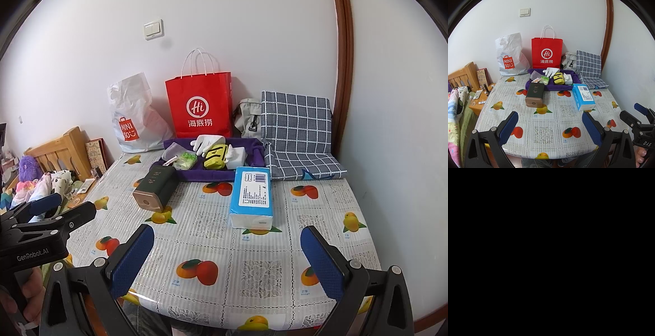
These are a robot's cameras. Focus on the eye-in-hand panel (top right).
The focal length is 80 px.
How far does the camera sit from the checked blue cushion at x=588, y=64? around 57.2 cm
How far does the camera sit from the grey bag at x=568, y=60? around 61.9 cm
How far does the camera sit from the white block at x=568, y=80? around 50.8 cm
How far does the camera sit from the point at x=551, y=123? around 32.4 cm
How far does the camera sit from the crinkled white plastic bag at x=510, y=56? around 44.9 cm
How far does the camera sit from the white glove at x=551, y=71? around 57.1 cm
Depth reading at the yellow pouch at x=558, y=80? around 50.3 cm
